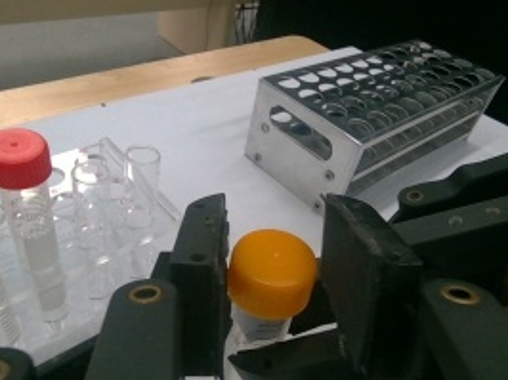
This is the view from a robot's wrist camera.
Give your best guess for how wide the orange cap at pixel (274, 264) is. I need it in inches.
~0.7 in.
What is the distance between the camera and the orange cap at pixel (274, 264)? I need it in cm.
~9.6 cm.
